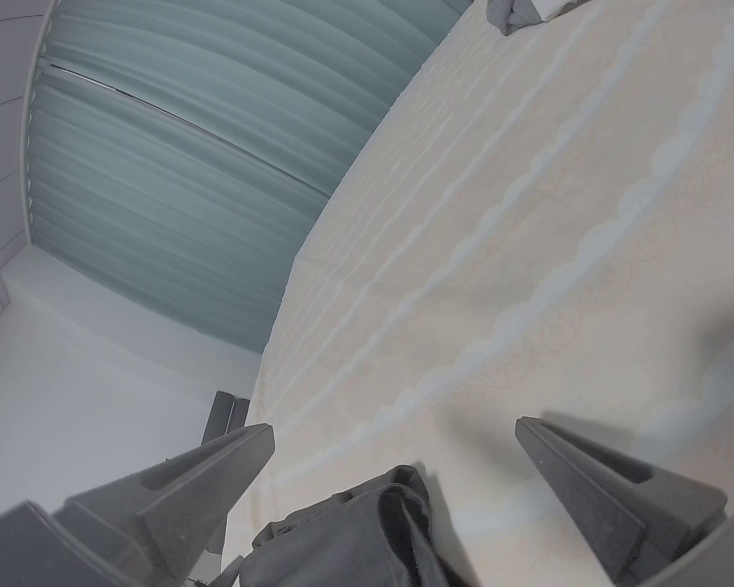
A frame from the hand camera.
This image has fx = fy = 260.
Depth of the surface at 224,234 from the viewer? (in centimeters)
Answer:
Depth: 158.6 centimeters.
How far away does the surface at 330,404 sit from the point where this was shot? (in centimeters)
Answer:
The depth is 26.5 centimeters.
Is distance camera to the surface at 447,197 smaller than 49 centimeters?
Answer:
yes
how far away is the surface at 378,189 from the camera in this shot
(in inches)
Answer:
Estimated at 17.9 inches.
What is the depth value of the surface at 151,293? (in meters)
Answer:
The surface at 151,293 sits about 1.844 meters away.
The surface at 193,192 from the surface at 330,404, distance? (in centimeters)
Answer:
Around 169.3 centimeters.
